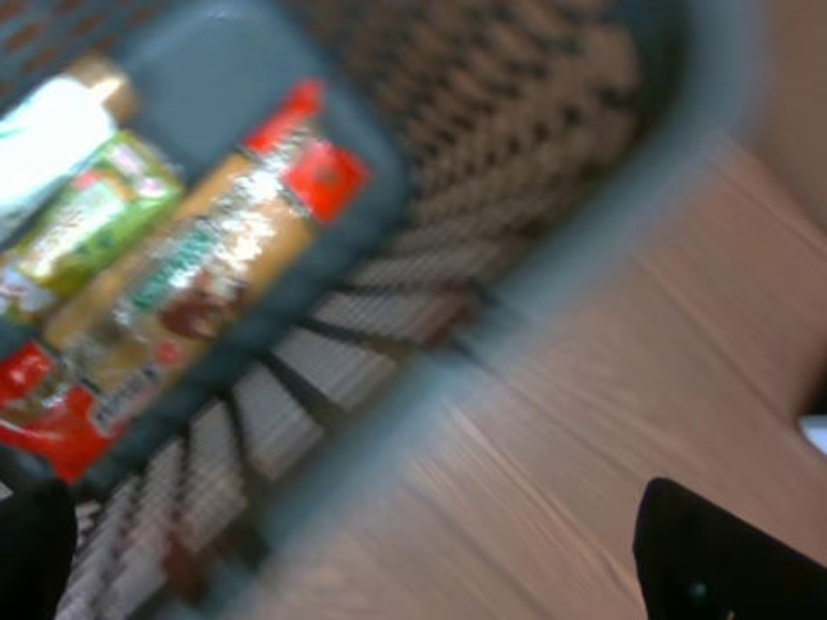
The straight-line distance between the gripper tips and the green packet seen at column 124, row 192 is 31.1 cm.
